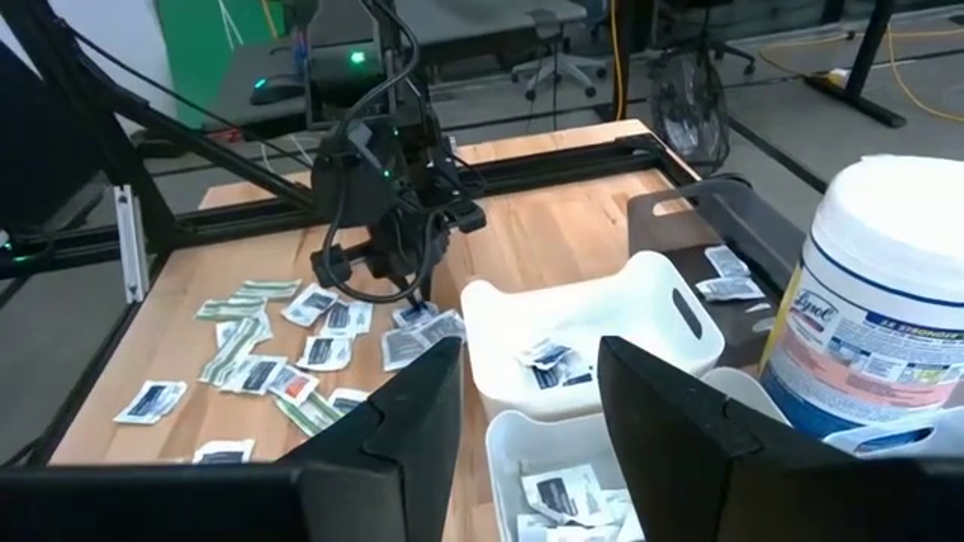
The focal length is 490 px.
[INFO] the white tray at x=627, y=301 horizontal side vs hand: right
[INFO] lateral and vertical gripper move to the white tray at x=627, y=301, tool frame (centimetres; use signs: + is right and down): (12.4, 14.2)
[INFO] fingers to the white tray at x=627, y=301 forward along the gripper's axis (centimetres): 34.6
